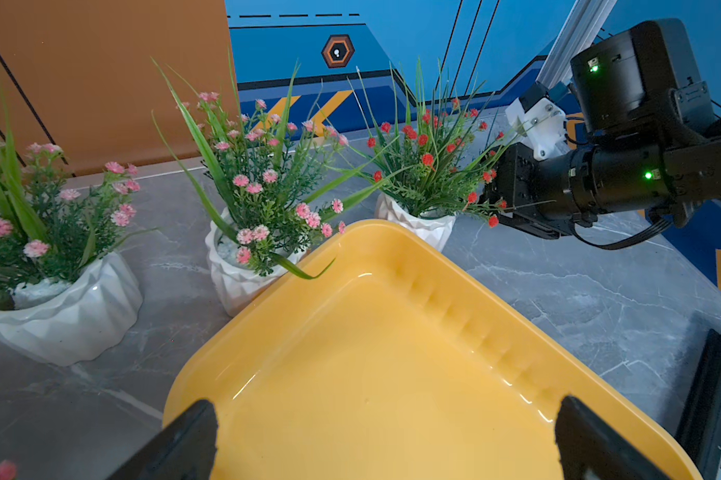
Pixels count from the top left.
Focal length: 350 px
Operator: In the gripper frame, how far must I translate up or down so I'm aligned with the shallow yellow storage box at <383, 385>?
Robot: 18.9 cm down.
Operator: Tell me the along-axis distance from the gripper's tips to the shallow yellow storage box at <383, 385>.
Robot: 16.3 cm.
